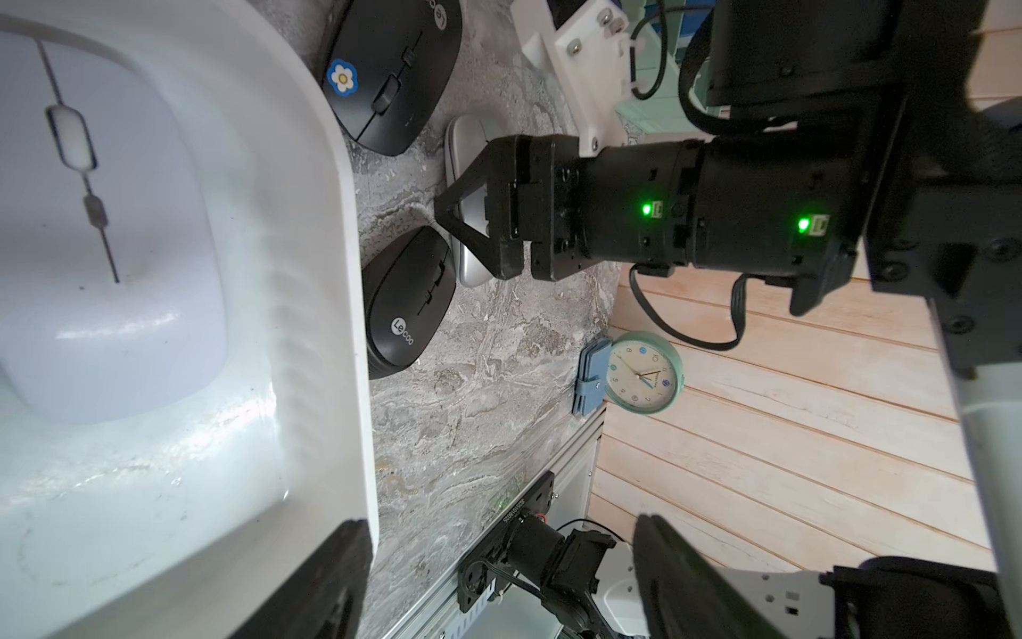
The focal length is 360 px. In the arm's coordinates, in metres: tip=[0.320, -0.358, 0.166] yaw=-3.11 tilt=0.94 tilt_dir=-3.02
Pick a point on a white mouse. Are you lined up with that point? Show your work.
White mouse: at (109, 250)
Going straight down, the gripper lands at: (262, 366)
Gap right in the image ≈ -0.037 m
Gap up in the image ≈ 0.062 m
Image right, in the arm's axes = (cos(yaw), sin(yaw)) = (cos(-3.11), sin(-3.11)) = (-1.000, -0.032)
Image up, in the arm's axes = (-sin(yaw), cos(yaw)) = (0.032, -1.000)
Move = gap right × image right + gap up × image up = -0.037 × (-1.000, -0.032) + 0.062 × (0.032, -1.000) = (0.039, -0.061) m
New position = tip + move = (0.320, -0.358) + (0.039, -0.061) = (0.359, -0.419) m
Length of the move = √(0.039² + (-0.061)²) = 0.072 m
Lined up (within 0.02 m)? 0.072 ≥ 0.02, so no
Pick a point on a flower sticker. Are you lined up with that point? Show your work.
Flower sticker: at (342, 78)
Going straight down, the gripper lands at: (262, 366)
Gap right in the image ≈ 0.050 m
Gap up in the image ≈ 0.115 m
Image right, in the arm's axes = (cos(yaw), sin(yaw)) = (cos(-3.11), sin(-3.11)) = (-1.000, -0.032)
Image up, in the arm's axes = (-sin(yaw), cos(yaw)) = (0.032, -1.000)
Move = gap right × image right + gap up × image up = 0.050 × (-1.000, -0.032) + 0.115 × (0.032, -1.000) = (-0.046, -0.117) m
New position = tip + move = (0.320, -0.358) + (-0.046, -0.117) = (0.274, -0.475) m
Length of the move = √((-0.046)² + (-0.117)²) = 0.126 m
Lined up (within 0.02 m)? 0.126 ≥ 0.02, so no
